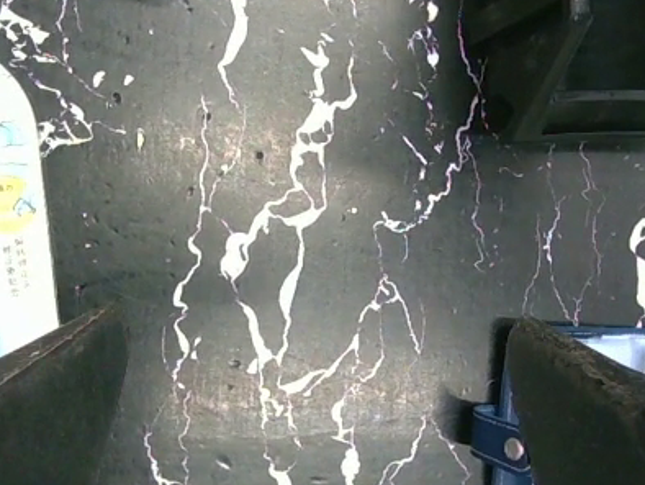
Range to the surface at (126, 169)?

That's 10.5 in.

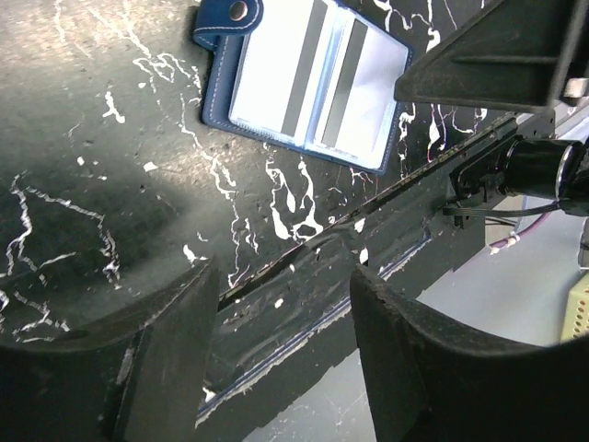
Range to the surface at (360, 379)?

That's 13.9 in.

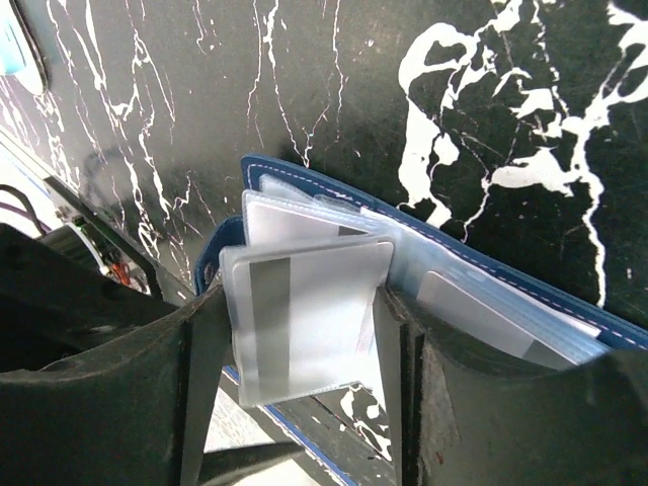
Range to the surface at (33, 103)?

That's 13.1 in.

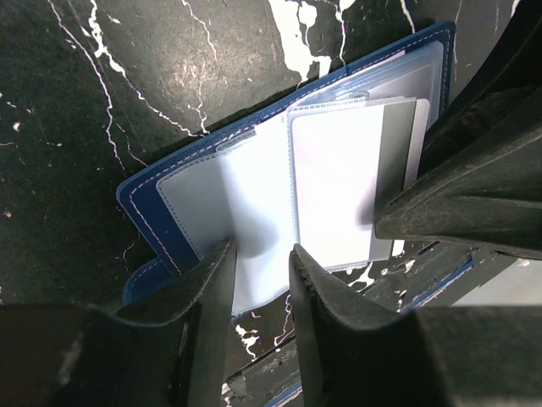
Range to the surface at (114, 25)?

That's 3.7 in.

